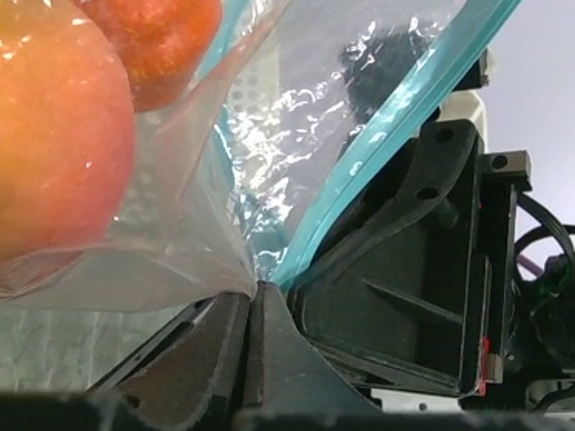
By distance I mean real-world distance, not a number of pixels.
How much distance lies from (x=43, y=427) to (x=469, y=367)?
0.19 m

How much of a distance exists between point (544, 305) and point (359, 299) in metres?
0.14

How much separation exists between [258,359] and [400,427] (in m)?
0.06

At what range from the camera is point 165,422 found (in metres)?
0.07

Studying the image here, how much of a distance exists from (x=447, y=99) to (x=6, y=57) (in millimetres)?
204

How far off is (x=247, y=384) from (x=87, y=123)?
63mm

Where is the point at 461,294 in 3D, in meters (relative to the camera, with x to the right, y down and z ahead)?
(0.060, 0.027, 0.208)

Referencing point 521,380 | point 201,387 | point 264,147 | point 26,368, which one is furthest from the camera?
point 521,380

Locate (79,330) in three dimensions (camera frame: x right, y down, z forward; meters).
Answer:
(-0.119, 0.065, 0.341)

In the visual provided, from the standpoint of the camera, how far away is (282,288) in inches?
6.09

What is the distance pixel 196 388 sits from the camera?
81mm

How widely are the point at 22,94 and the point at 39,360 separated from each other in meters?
0.23

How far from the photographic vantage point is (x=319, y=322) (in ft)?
0.52

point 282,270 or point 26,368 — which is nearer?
point 282,270

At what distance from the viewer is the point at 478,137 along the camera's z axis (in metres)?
0.23

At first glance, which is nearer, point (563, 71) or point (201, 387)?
point (201, 387)

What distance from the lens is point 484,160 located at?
0.24 metres

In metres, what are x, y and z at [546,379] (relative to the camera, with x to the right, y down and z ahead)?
(0.135, 0.086, 0.314)

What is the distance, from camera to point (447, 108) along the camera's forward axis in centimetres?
26.6

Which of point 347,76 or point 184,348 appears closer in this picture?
point 184,348

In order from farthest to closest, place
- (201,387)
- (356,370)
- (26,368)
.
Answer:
1. (26,368)
2. (356,370)
3. (201,387)

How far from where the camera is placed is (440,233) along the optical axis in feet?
0.71

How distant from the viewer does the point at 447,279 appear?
0.696ft
